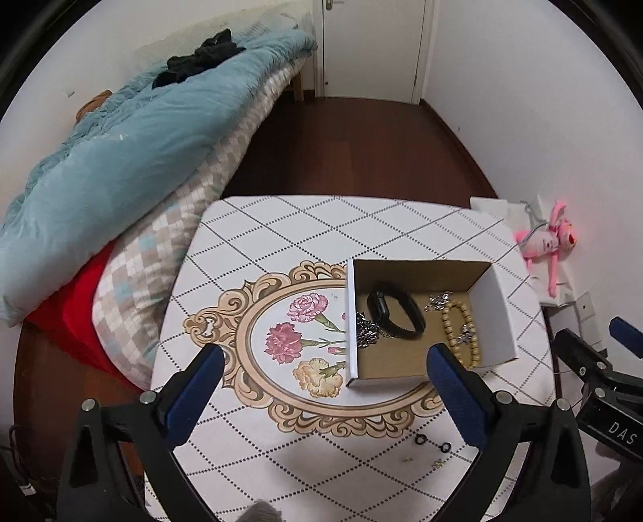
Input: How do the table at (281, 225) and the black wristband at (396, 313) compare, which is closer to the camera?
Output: the black wristband
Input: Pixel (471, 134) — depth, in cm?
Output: 109.3 cm
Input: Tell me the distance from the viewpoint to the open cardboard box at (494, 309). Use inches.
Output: 9.1 in
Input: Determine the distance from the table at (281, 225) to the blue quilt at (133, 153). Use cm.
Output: 28.7 cm
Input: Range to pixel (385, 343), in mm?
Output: 266 mm
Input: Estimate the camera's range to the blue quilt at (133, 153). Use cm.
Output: 27.2 cm
